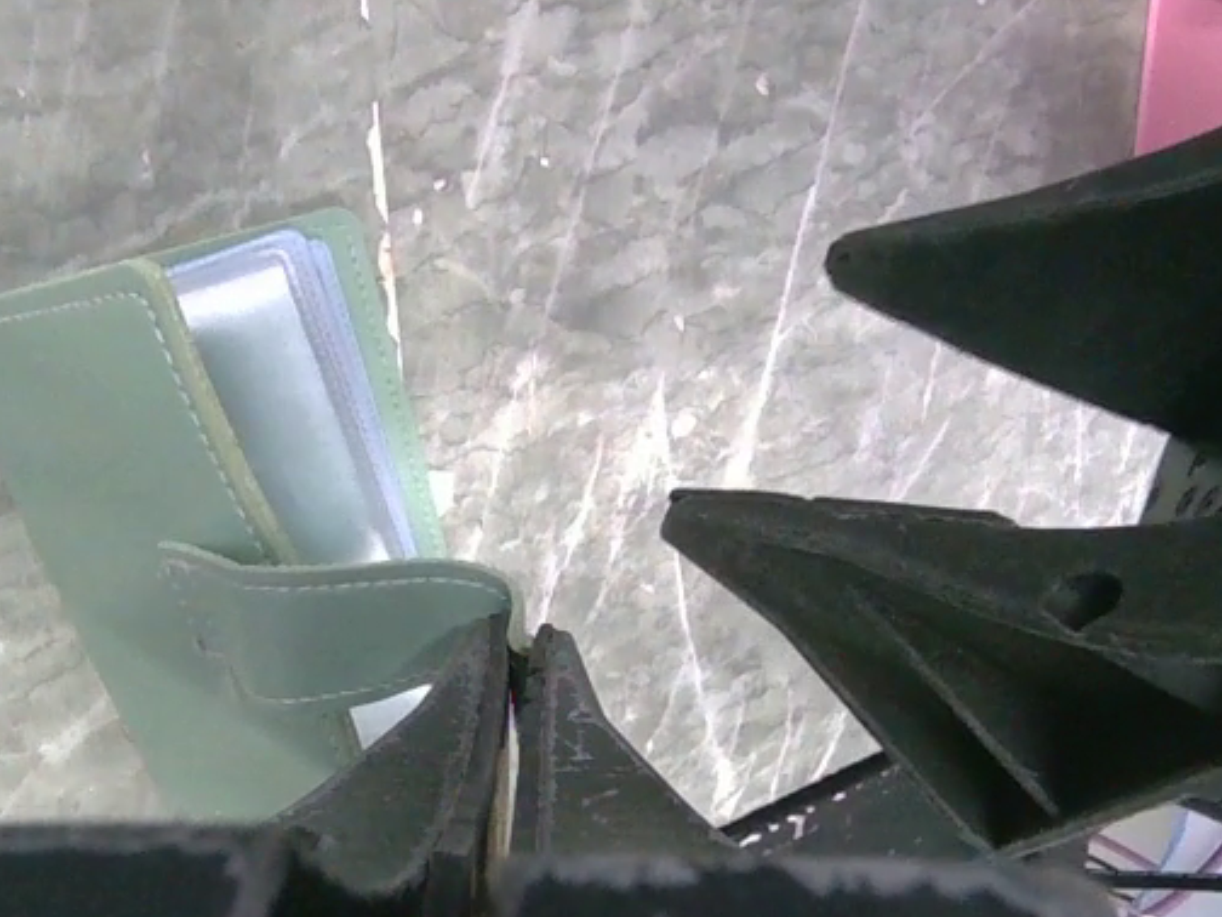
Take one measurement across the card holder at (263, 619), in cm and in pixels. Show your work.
Real size ≈ 7.0 cm
Edge pixels: (135, 259), (352, 714)
Size in the image = √((352 - 135)² + (714 - 259)²) = 504 px
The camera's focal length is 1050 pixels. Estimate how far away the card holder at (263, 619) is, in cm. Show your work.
Depth = focal length × real size / size in the image = 1050 × 7.0 / 504 = 14.6 cm
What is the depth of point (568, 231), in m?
0.259
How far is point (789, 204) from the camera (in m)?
0.299
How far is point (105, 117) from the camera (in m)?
0.196
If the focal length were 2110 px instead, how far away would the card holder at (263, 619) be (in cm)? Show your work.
Depth = focal length × real size / size in the image = 2110 × 7.0 / 504 = 29.3 cm
